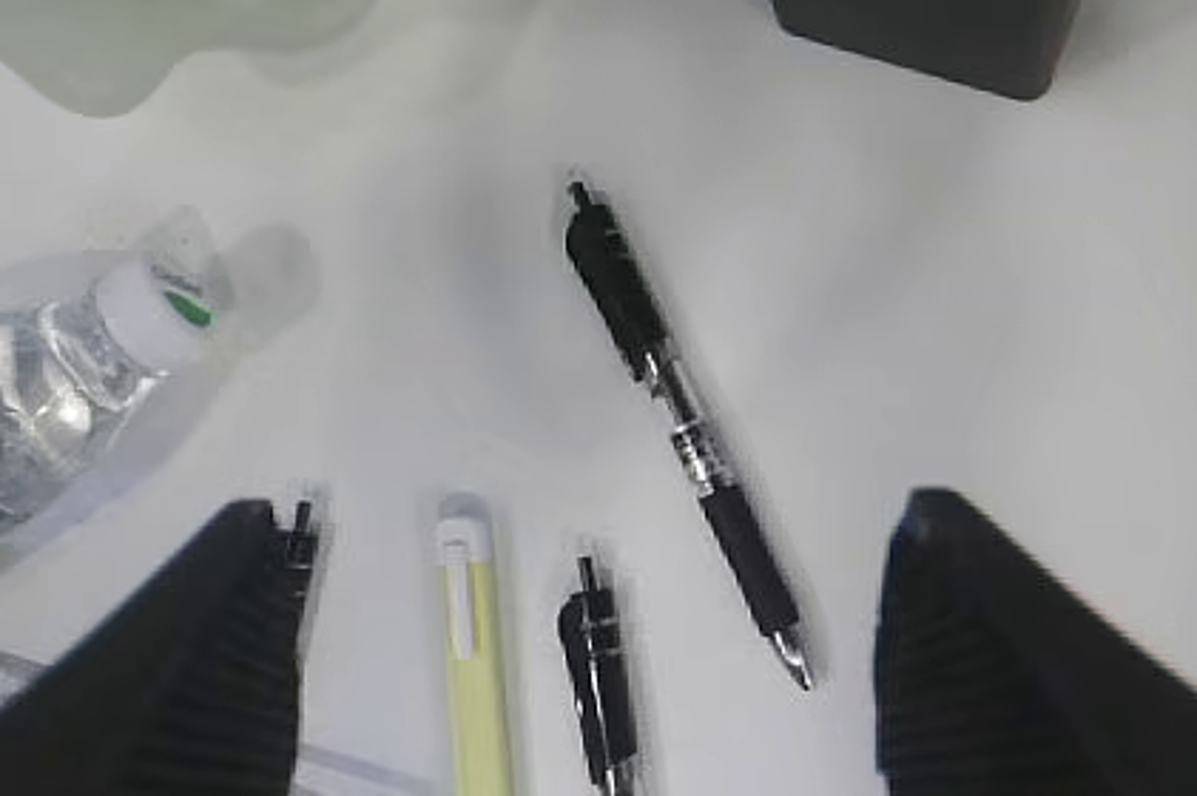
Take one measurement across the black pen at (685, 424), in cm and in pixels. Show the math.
Physical size ≈ 14.7 cm
Endpoints: (569, 191), (812, 677)
Apparent size = sqrt((812 - 569)^2 + (677 - 191)^2) = 543 px
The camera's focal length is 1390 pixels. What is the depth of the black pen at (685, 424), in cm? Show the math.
Depth = focal length * physical size / apparent size = 1390 * 14.7 / 543 = 37.6 cm
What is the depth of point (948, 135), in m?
0.374
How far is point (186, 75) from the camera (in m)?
0.443
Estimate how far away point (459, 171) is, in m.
0.412
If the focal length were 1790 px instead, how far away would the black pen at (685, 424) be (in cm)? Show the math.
Depth = focal length * physical size / apparent size = 1790 * 14.7 / 543 = 48.5 cm
